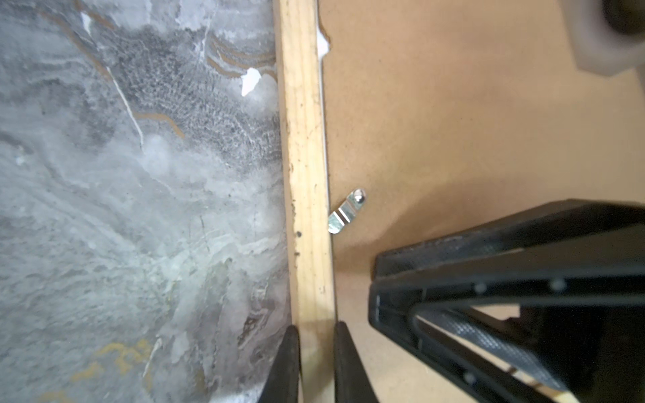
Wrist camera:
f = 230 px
From the end effector fingertips to the small metal clip it is 2 in.
